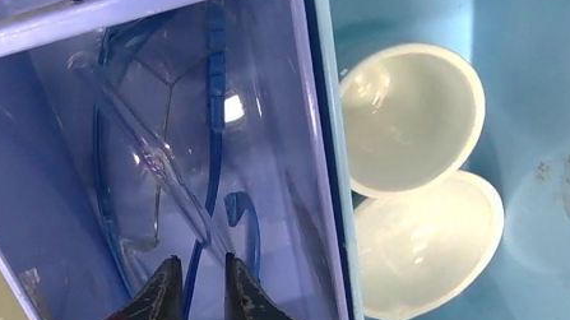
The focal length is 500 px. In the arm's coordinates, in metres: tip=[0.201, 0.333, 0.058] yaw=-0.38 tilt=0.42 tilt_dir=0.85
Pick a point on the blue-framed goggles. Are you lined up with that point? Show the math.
Blue-framed goggles: at (177, 144)
Going straight down, the gripper lands at: (188, 206)
Offset right in the image ~ -0.003 m
Offset up in the image ~ 0.025 m
Image right, in the arm's axes = (cos(yaw), sin(yaw)) = (cos(-0.38), sin(-0.38)) = (0.929, -0.371)
Image up, in the arm's axes = (-sin(yaw), cos(yaw)) = (0.371, 0.929)
Move = offset right * image right + offset up * image up = -0.003 * (0.929, -0.371) + 0.025 * (0.371, 0.929) = (0.006, 0.024) m
Target = tip + move = (0.201, 0.333) + (0.006, 0.024) = (0.207, 0.357) m
Length of the move = sqrt(0.006**2 + 0.024**2) = 0.025 m
Lined up (within 0.02 m)? 0.025 >= 0.02, so no
